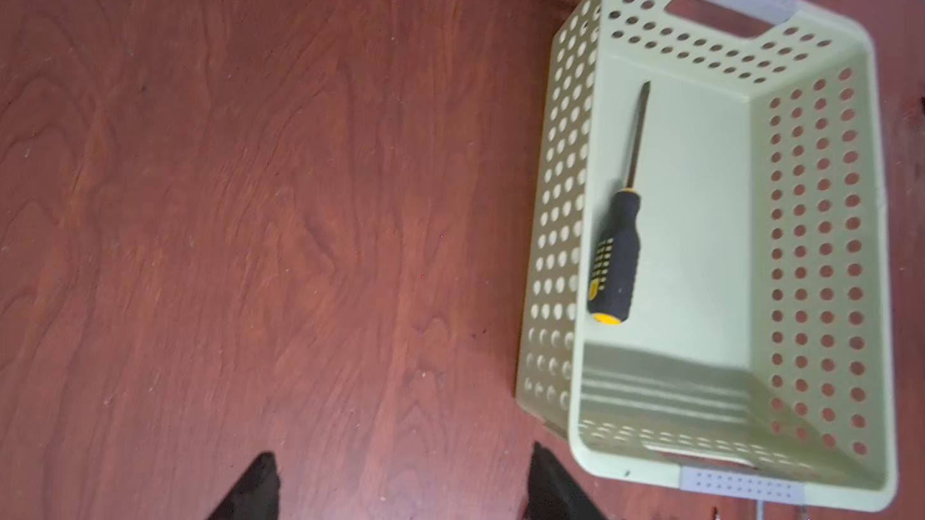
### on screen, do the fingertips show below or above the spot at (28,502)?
above

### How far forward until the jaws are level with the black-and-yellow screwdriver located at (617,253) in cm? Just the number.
19.6

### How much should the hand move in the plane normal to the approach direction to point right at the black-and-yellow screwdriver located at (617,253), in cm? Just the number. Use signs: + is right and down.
[14.8, 7.0]

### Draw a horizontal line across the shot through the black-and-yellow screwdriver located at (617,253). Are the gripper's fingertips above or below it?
below

